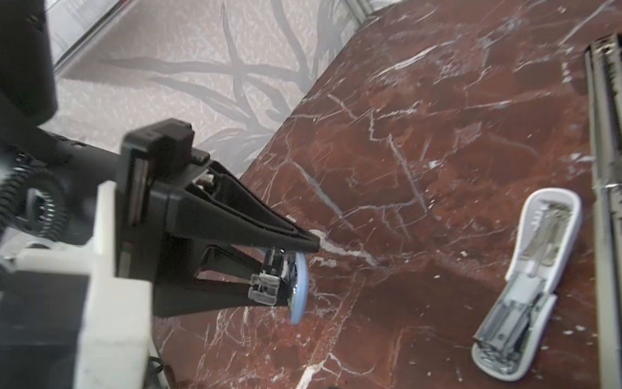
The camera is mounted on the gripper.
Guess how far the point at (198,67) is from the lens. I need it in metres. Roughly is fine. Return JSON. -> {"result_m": 0.67}
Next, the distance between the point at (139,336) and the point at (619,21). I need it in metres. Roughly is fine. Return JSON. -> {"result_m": 0.45}
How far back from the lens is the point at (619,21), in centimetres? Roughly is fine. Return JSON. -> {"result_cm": 38}
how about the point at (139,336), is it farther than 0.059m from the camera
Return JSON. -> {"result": true}
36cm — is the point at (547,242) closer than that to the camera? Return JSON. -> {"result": true}
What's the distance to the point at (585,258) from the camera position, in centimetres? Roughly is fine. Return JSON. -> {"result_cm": 26}
